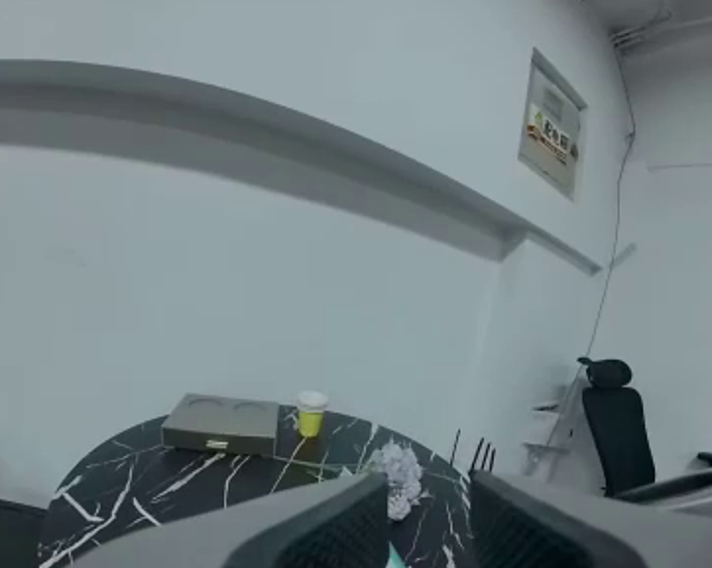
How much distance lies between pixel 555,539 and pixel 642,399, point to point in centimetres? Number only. 169.2
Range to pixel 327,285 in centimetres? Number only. 89.2
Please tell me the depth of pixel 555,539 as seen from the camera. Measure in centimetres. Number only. 4.4
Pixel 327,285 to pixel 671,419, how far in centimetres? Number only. 163.8
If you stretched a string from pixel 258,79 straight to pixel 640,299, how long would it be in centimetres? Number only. 178.9
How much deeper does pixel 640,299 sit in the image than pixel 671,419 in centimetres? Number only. 29.3
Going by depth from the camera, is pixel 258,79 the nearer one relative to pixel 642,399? Yep
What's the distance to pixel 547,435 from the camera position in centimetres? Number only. 116.8
